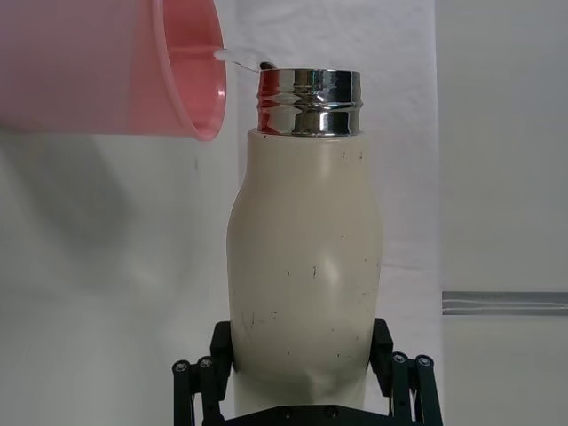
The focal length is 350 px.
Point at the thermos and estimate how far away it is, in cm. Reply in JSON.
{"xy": [304, 265], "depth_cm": 13.0}
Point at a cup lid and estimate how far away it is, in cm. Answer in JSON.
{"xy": [114, 67], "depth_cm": 11.2}
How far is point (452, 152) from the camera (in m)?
0.762
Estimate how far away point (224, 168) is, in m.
0.461
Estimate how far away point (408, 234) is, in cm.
54.8
